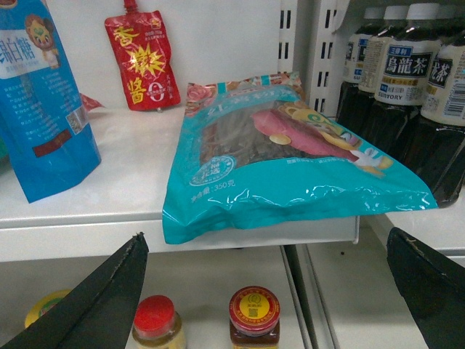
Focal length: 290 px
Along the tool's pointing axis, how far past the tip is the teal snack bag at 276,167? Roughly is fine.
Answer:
I'd say 13 cm.
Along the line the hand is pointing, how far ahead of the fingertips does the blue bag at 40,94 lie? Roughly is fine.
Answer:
About 19 cm along the axis.
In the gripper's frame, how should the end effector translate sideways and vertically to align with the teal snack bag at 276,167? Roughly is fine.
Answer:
It's 2 cm to the right and 4 cm down in the gripper's frame.
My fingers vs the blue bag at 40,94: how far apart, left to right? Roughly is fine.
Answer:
Should be 18 cm to the left.
